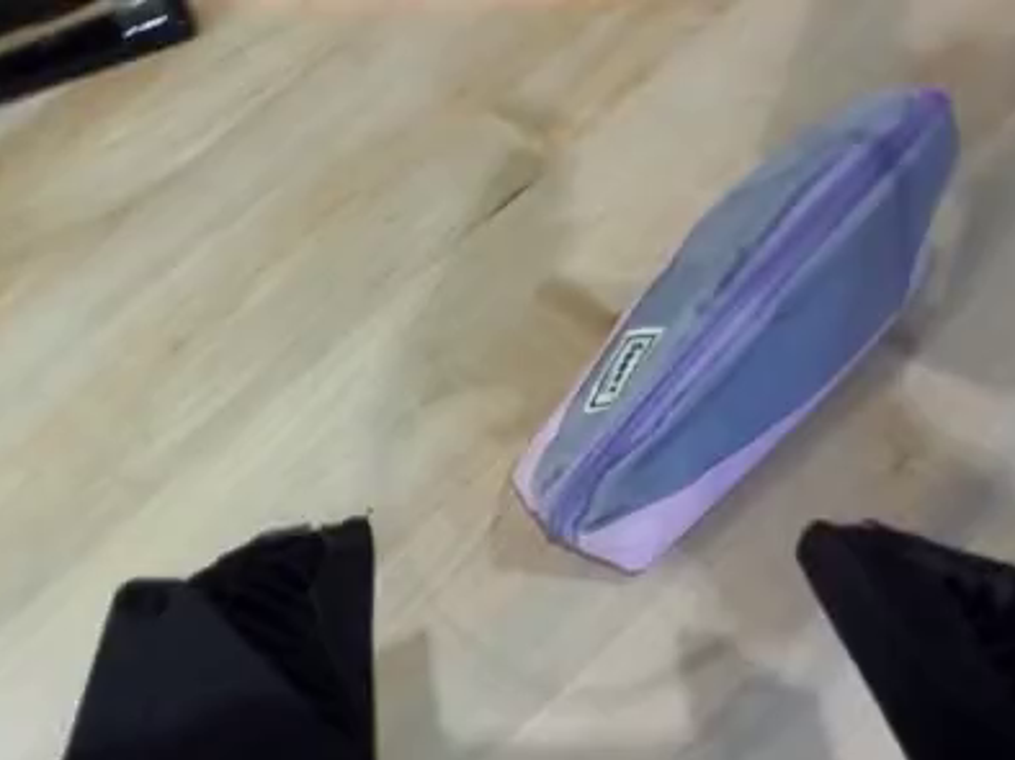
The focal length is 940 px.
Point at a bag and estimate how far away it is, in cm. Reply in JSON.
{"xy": [745, 325], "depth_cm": 31.6}
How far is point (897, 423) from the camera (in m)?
0.398
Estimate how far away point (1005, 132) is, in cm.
43.6
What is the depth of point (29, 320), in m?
0.466
